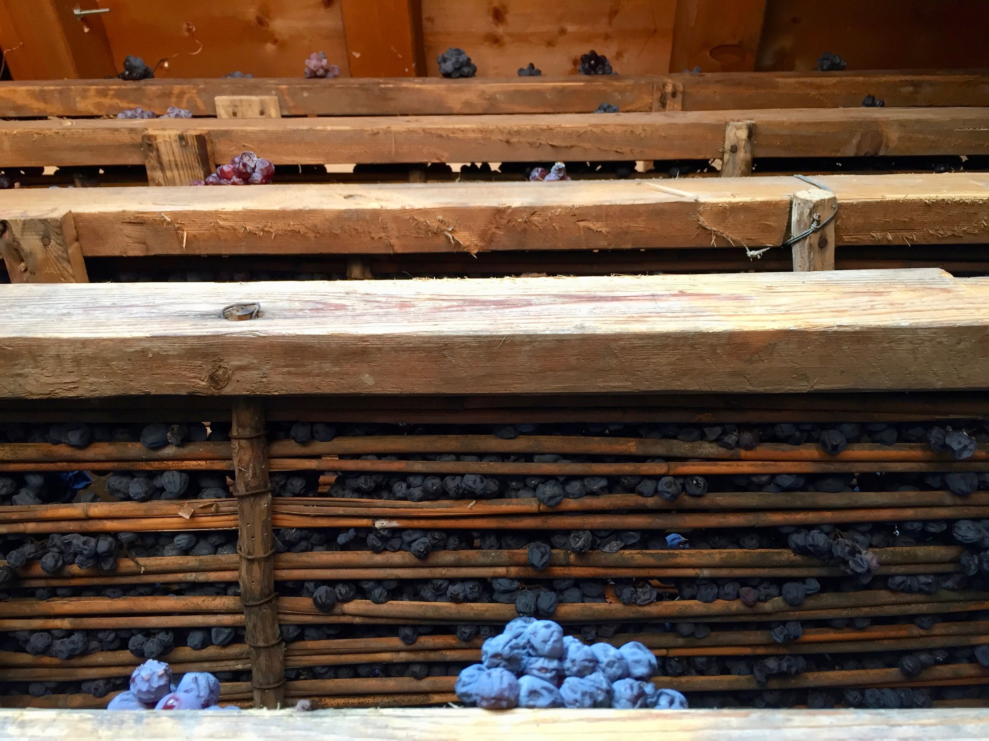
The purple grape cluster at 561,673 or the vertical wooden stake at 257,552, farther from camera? The vertical wooden stake
